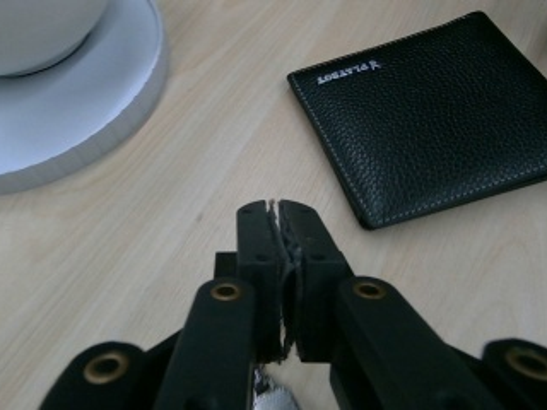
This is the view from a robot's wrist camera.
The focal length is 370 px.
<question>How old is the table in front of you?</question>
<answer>I can't tell the table's age from a photo.</answer>
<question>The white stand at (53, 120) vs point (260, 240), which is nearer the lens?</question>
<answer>point (260, 240)</answer>
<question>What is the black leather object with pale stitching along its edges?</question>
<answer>A wallet</answer>
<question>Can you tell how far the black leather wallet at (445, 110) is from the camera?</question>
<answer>7.0 inches</answer>
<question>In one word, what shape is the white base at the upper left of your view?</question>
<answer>Round</answer>
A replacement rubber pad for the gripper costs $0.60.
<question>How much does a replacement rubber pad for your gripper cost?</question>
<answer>It costs $0.60.</answer>
